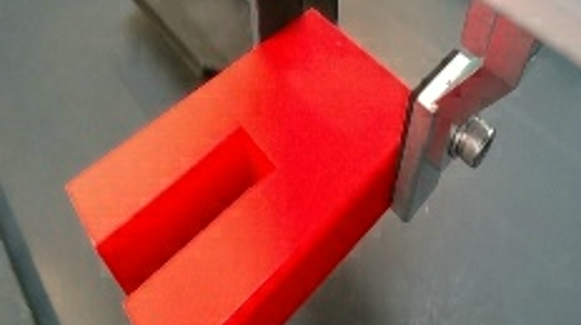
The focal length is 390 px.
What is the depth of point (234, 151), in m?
0.137
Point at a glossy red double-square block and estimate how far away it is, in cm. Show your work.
Position in the image: (219, 218)
Opposite edges: (126, 307), (374, 60)
Span in the image = sqrt((374 - 126)^2 + (307 - 60)^2) = 350 px
Physical span: about 10.7 cm
Distance = focal length * physical span / span in the image = 390 * 10.7 / 350 = 11.9 cm
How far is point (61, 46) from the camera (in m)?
0.289
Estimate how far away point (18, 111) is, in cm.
26.3
